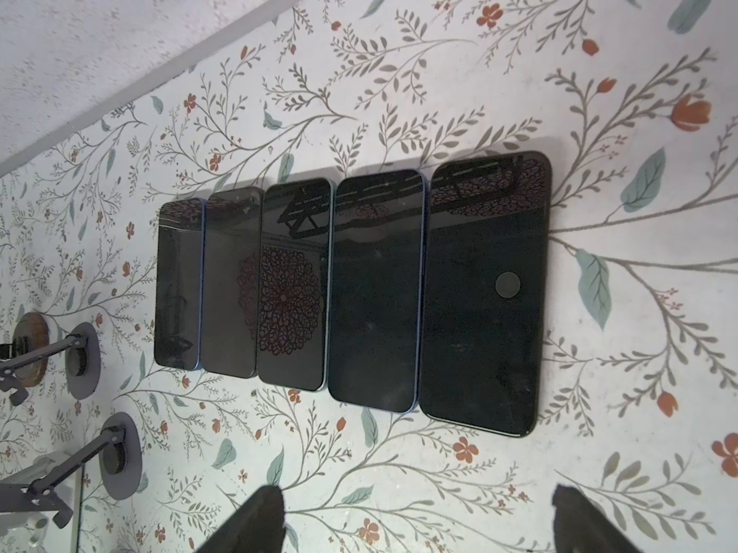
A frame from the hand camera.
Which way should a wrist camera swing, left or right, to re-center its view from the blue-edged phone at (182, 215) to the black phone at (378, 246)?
Right.

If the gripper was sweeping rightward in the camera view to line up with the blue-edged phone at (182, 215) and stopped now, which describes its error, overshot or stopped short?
Overshot.

